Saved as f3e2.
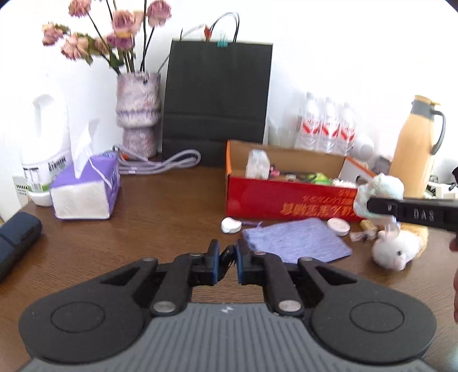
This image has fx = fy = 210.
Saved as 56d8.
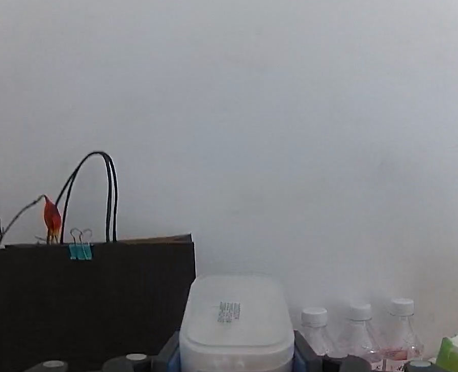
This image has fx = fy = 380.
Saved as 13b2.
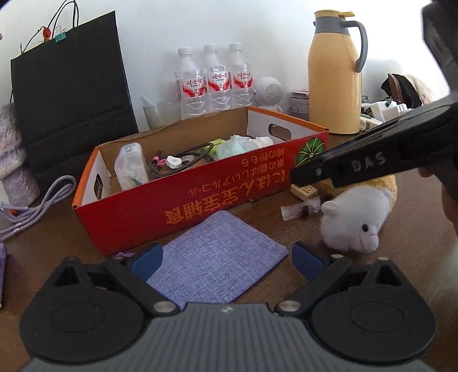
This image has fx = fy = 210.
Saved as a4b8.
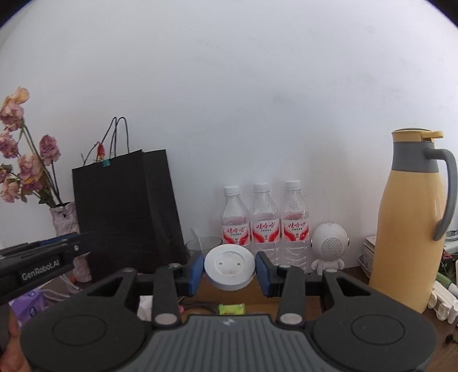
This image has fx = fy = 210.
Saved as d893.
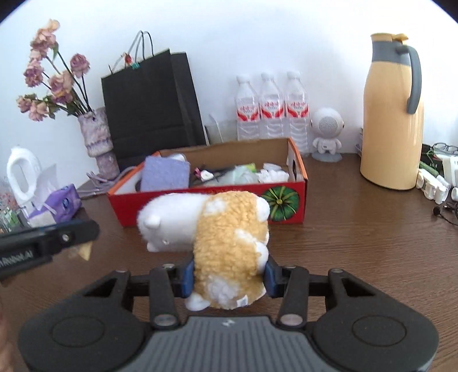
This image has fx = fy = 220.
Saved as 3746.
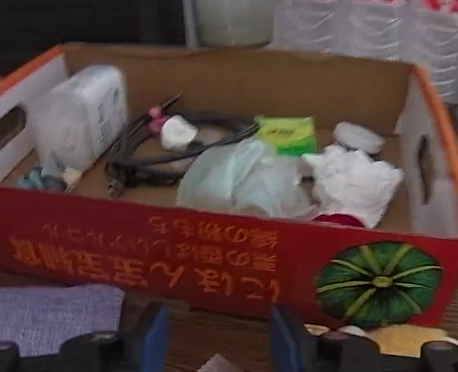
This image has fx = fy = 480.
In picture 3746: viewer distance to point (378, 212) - 29.8 cm
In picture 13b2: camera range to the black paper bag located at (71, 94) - 28.9 cm
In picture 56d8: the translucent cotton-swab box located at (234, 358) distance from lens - 11.0 cm
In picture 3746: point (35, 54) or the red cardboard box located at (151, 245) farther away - point (35, 54)
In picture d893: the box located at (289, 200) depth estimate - 28.6 cm
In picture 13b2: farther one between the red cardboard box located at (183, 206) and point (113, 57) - point (113, 57)
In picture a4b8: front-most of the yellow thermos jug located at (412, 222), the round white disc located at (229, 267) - the round white disc
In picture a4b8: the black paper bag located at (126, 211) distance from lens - 40.9 cm
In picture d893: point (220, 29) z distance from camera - 47.4 cm
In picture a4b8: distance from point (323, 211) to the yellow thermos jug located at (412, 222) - 23.4 cm
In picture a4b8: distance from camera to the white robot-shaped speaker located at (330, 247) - 39.2 cm
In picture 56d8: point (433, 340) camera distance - 48.4 cm
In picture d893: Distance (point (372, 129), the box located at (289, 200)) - 25.0 cm
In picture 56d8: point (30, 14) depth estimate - 48.6 cm
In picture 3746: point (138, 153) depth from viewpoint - 39.2 cm
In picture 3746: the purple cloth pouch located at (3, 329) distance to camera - 22.6 cm
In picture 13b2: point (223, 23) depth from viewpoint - 42.5 cm
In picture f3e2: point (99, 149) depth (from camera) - 63.2 cm
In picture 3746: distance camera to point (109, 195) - 33.5 cm
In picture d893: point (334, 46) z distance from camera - 43.0 cm
